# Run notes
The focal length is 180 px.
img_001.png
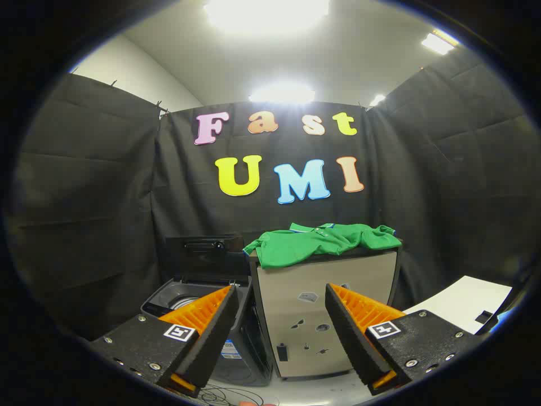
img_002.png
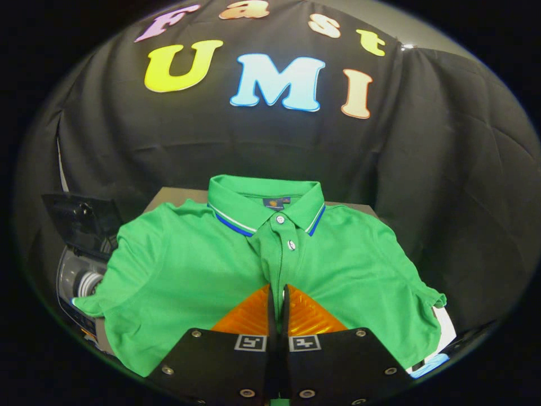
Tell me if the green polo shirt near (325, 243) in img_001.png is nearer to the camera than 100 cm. yes
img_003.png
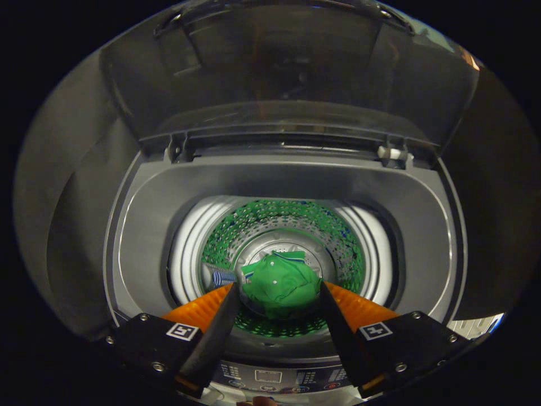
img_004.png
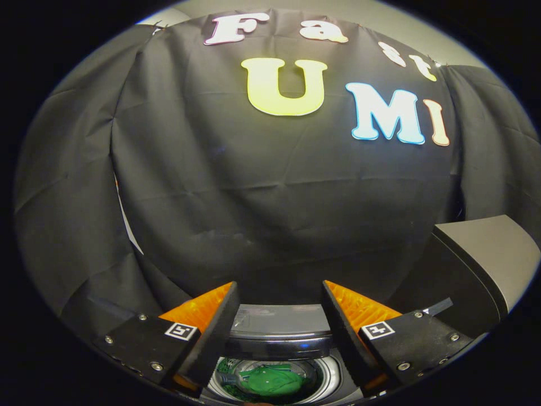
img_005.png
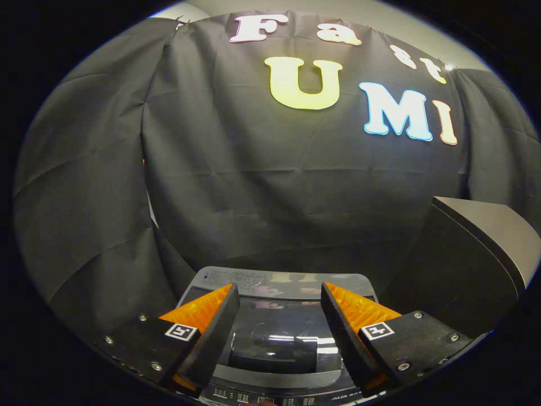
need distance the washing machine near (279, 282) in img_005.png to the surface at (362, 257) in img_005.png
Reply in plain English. The distance separating the washing machine near (279, 282) in img_005.png and the surface at (362, 257) in img_005.png is roughly 64.7 cm.
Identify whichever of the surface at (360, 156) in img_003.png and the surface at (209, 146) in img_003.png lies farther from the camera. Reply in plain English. Ranking the surface at (360, 156) in img_003.png and the surface at (209, 146) in img_003.png by depth, the farther comes out as the surface at (209, 146) in img_003.png.
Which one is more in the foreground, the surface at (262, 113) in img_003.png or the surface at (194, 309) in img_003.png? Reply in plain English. In the comparison between the surface at (262, 113) in img_003.png and the surface at (194, 309) in img_003.png, the closer to the camera is the surface at (194, 309) in img_003.png.
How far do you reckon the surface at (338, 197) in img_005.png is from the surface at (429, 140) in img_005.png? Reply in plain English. distance from the surface at (338, 197) in img_005.png to the surface at (429, 140) in img_005.png is roughly 57.6 cm
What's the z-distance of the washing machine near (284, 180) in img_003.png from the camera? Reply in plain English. The range from the camera to the washing machine near (284, 180) in img_003.png is 17.5 cm.
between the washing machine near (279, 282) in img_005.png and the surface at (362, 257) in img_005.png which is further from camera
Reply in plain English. Of the washing machine near (279, 282) in img_005.png and the surface at (362, 257) in img_005.png, the one sitting further away is the surface at (362, 257) in img_005.png.
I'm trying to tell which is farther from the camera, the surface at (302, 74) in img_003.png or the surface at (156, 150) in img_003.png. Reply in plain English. Out of the surface at (302, 74) in img_003.png and the surface at (156, 150) in img_003.png, the one further from the camera is the surface at (156, 150) in img_003.png.
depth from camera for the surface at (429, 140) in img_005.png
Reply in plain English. The z-distance from the camera to the surface at (429, 140) in img_005.png is 56.9 cm.
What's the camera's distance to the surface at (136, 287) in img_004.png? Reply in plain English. Seen from the camera, the surface at (136, 287) in img_004.png lies at a depth of 46.5 cm.
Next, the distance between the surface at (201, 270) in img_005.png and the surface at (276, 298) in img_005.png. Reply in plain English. The estimated distance from the surface at (276, 298) in img_005.png to the surface at (201, 270) in img_005.png is 17.0 cm.
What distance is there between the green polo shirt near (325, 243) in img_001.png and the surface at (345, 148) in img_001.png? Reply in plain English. The straight-line distance between the green polo shirt near (325, 243) in img_001.png and the surface at (345, 148) in img_001.png is 109.6 cm.
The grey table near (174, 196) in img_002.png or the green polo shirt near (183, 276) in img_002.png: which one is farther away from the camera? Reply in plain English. Given the grey table near (174, 196) in img_002.png and the green polo shirt near (183, 276) in img_002.png, the farther one from the lens is the grey table.
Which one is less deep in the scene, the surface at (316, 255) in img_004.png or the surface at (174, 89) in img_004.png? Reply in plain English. Of the surface at (316, 255) in img_004.png and the surface at (174, 89) in img_004.png, the camera is closer to the surface at (174, 89) in img_004.png.
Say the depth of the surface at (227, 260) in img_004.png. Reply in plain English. The surface at (227, 260) in img_004.png appears at a camera distance of 66.3 cm.
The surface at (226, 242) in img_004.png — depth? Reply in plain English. The surface at (226, 242) in img_004.png lies at roughly 65.0 cm from the camera.
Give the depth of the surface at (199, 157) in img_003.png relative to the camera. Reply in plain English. The surface at (199, 157) in img_003.png sits 19.3 cm from the camera.
